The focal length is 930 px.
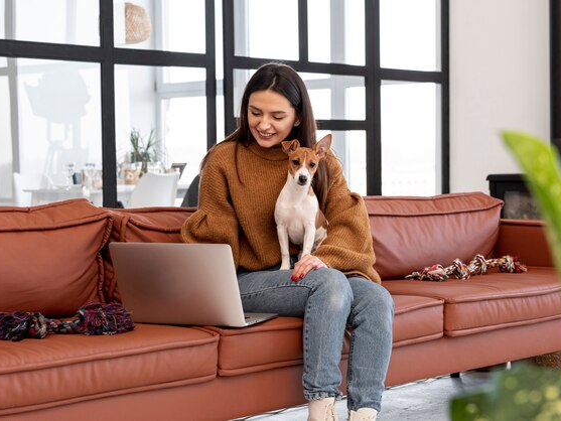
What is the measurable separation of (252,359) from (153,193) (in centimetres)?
346

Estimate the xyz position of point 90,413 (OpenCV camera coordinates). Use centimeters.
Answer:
(-46, 49, 222)

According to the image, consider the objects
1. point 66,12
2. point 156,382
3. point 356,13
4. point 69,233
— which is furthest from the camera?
point 356,13

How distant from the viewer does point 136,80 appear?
19.2 ft

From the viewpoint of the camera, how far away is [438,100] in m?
7.59

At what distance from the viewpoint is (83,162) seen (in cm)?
565

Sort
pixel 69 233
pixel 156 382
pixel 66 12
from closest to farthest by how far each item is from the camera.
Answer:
pixel 156 382 < pixel 69 233 < pixel 66 12

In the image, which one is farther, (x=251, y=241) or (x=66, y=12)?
(x=66, y=12)

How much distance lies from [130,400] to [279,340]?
1.47 ft

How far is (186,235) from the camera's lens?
288 centimetres

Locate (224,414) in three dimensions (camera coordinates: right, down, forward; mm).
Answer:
(-151, 547, 2490)

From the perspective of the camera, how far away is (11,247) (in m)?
2.67

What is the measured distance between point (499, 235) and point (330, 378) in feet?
5.84

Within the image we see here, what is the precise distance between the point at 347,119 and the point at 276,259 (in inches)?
168

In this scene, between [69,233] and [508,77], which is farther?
[508,77]

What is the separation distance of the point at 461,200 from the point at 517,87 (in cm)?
360

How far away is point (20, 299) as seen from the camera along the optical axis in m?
2.64

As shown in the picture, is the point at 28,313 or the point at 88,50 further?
the point at 88,50

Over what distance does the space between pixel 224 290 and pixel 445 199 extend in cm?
182

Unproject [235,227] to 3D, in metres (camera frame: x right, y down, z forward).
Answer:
(-0.14, 0.05, 2.86)

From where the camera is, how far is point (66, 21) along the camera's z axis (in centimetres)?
553

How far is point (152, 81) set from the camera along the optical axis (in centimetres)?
594

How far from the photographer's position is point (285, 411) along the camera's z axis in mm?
3443
